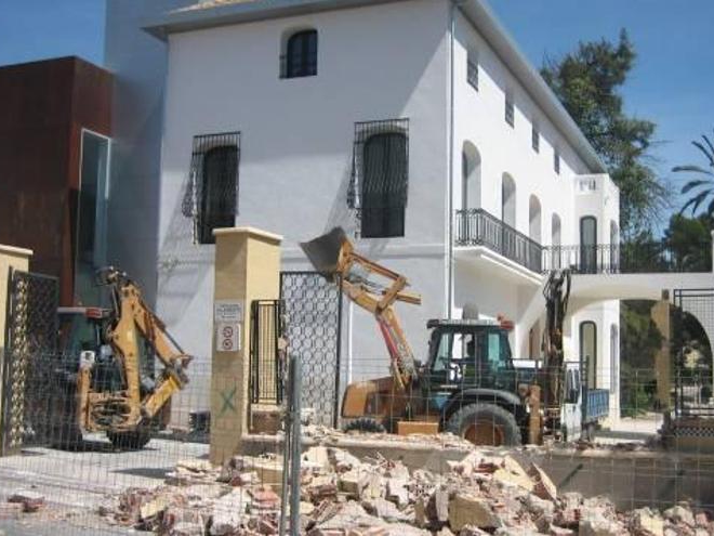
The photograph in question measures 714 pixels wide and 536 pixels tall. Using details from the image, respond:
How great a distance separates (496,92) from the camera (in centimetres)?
2305

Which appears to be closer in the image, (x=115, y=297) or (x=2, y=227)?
(x=115, y=297)

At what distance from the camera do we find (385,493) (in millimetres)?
9652

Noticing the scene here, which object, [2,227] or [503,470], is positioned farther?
[2,227]

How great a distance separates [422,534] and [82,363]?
8.75 metres

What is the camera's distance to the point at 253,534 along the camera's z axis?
854 cm

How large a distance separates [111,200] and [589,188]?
15828mm

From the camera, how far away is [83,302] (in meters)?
23.1

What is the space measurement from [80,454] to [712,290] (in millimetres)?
9739

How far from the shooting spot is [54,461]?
14041 mm

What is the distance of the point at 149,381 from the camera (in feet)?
54.6

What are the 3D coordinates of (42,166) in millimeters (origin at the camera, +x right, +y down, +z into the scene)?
(-7258, -2350, 22831)

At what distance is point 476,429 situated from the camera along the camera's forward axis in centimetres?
1384

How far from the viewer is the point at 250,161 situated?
21.8 metres

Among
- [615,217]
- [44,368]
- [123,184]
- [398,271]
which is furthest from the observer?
[615,217]

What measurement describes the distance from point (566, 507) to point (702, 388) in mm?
3003

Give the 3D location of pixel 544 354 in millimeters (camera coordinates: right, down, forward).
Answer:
(2963, 1366, 15412)

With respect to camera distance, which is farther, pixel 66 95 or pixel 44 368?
pixel 66 95

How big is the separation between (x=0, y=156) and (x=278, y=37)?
7268mm

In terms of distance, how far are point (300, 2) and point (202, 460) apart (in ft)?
39.6

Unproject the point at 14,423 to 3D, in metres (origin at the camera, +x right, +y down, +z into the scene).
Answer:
(-5.00, 2.27, 14.43)

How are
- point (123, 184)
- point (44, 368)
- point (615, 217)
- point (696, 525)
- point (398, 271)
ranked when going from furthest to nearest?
point (615, 217) → point (123, 184) → point (398, 271) → point (44, 368) → point (696, 525)

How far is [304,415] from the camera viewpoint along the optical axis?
14459 millimetres
